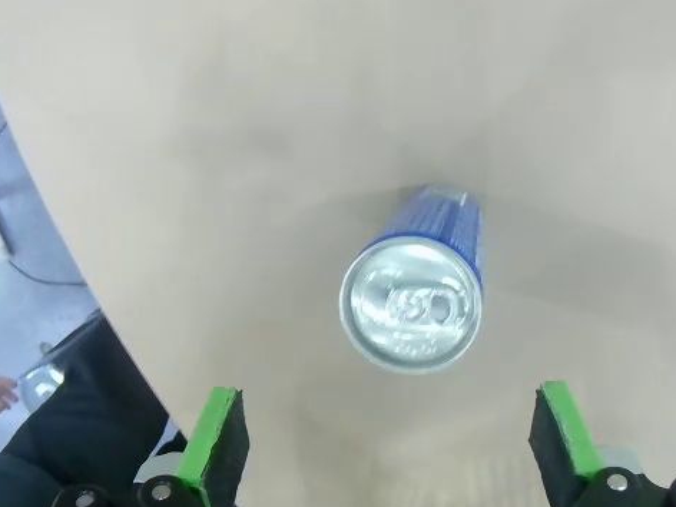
Is the spot at (227, 357) nearer the camera than the spot at (344, 89), or is it the reverse? -> the spot at (344, 89)
Calculate the distance from the spot at (49, 229) to the spot at (272, 427). -> 56.4 inches
Find the distance between the spot at (227, 357) and the spot at (344, 89). -> 8.1 inches
What's the range from the camera to the spot at (272, 427)? -> 14.9 inches
Estimate the camera's range to the spot at (49, 229). -> 58.8 inches
